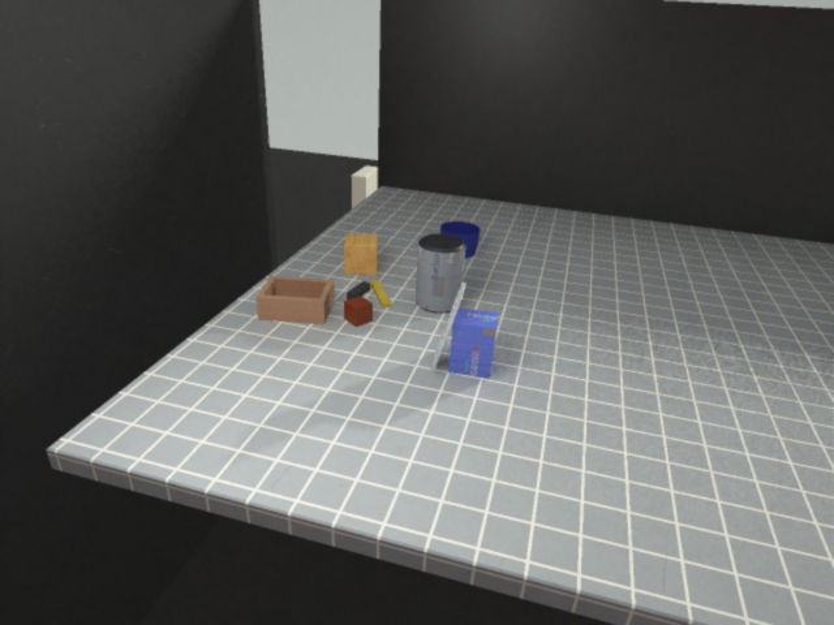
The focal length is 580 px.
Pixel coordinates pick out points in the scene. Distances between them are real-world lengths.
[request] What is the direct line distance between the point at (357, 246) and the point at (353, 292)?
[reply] 4.3 inches.
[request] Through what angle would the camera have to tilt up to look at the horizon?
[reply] 28°.
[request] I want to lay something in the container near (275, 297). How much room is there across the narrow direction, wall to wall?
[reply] 2.3 inches.
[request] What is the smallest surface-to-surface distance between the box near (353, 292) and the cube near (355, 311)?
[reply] 1.6 inches.
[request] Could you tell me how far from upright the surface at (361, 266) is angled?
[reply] 0°.
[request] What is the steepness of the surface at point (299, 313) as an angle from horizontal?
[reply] 90°.
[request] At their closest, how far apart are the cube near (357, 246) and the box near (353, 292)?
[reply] 2.2 inches.
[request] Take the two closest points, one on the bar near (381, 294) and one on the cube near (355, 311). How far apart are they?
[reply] 1.5 inches.
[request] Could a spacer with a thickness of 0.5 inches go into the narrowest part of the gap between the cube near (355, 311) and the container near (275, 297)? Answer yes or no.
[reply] Yes.
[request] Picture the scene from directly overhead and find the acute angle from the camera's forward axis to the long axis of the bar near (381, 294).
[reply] 18°.
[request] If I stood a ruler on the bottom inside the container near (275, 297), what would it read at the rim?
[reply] 1.2 inches.
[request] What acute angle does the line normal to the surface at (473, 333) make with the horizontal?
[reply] 0°.
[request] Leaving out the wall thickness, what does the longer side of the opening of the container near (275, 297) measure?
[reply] 3.3 inches.
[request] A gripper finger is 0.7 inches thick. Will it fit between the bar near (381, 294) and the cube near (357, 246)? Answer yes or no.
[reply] Yes.
